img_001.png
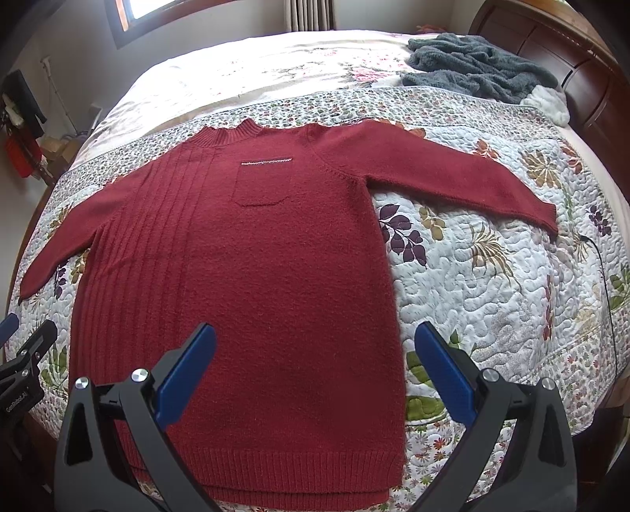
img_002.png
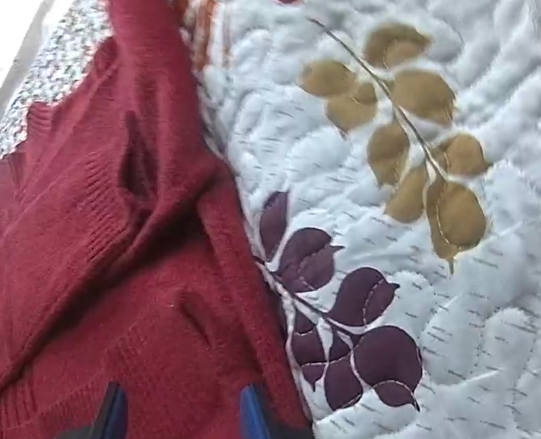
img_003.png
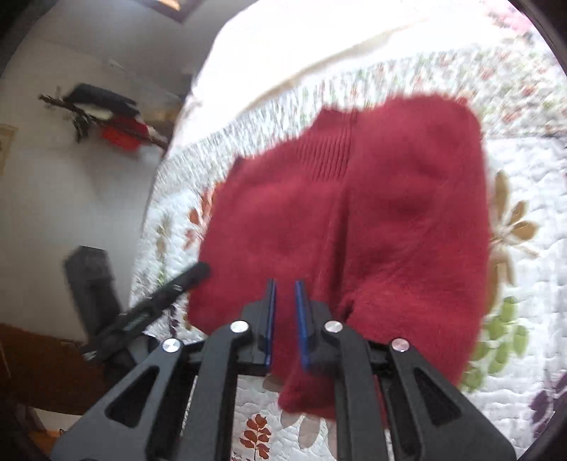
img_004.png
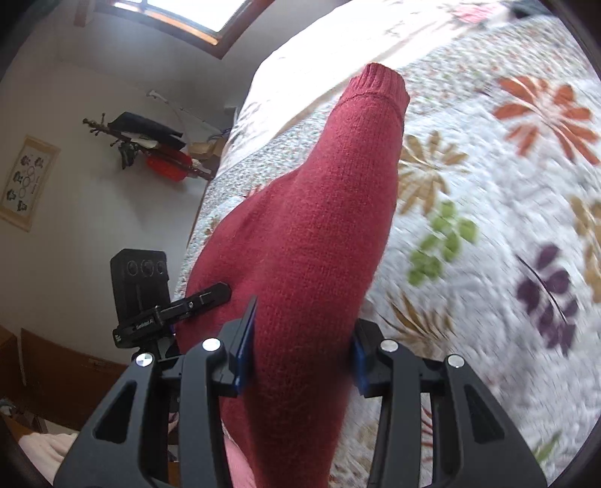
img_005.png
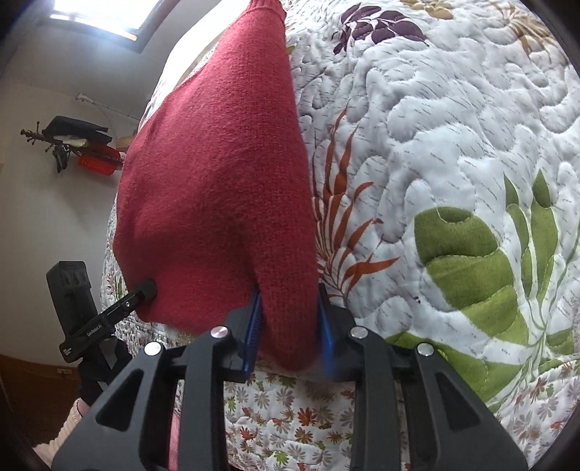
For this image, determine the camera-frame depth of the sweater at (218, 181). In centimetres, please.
10.2 centimeters.
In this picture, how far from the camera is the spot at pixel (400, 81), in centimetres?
7.4 centimeters.
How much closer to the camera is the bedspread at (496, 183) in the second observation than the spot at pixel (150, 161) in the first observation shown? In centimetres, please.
29.8 centimeters.
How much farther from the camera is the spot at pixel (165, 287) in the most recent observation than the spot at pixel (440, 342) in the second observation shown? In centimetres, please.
4.2 centimeters.
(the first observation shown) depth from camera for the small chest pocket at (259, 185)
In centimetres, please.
34.0 centimeters.
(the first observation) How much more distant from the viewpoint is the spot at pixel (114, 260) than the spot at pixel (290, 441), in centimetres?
8.9 centimeters.
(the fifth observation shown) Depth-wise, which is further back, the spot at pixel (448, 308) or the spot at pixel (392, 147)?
The spot at pixel (392, 147).
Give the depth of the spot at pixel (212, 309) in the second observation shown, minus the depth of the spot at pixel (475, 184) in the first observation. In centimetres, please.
-12.2 centimeters.
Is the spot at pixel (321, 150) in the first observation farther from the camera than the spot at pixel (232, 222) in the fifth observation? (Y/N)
Y.
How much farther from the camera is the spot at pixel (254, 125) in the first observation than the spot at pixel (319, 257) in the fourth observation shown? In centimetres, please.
33.6 centimeters.
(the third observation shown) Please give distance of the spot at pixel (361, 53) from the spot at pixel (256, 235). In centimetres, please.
34.2 centimeters.
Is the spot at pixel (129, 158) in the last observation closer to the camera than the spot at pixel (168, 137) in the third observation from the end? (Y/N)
Y.
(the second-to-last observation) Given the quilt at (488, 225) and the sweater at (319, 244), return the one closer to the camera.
The sweater.
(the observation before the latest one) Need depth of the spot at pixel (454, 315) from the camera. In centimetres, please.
17.5 centimeters.
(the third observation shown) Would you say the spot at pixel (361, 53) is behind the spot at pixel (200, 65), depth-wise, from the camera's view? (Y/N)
N.
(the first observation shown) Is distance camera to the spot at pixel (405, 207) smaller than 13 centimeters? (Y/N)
N.
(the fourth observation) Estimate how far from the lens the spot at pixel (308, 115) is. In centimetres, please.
52.4 centimeters.
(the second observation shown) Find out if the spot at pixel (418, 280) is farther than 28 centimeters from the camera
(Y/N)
N.
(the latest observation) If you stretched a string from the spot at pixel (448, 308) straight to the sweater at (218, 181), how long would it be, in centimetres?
11.4 centimeters.
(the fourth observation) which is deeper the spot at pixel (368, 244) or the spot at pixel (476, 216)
The spot at pixel (476, 216).
